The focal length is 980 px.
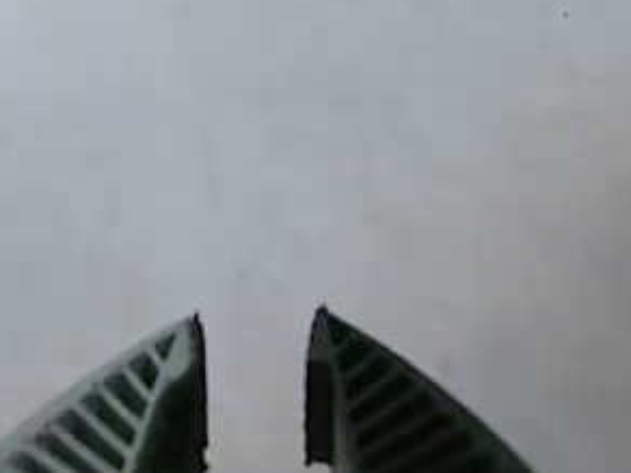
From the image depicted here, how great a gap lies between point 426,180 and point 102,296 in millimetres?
71

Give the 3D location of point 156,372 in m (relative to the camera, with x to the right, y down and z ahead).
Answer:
(-0.019, 0.016, 0.119)

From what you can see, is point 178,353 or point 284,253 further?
point 284,253

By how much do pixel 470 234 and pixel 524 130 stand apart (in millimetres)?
24

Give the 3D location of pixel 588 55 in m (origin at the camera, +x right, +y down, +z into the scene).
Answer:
(0.054, -0.036, 0.199)

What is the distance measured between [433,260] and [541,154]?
30mm

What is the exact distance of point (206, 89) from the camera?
0.211 m

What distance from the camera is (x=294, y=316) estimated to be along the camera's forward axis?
0.647 ft

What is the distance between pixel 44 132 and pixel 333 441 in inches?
4.92

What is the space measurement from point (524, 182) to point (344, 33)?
0.049m

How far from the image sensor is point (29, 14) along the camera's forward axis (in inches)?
8.76

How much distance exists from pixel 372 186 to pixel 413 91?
0.022 metres

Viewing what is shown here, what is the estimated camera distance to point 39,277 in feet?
0.685

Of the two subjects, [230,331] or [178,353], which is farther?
[230,331]

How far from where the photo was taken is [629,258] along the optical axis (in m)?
0.188

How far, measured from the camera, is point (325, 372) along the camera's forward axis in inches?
4.89

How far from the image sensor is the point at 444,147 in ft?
0.656

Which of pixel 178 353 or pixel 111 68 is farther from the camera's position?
pixel 111 68

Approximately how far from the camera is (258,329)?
0.652 feet

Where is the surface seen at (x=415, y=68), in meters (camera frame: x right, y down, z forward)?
(0.021, -0.035, 0.205)

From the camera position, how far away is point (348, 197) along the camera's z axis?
0.201 meters
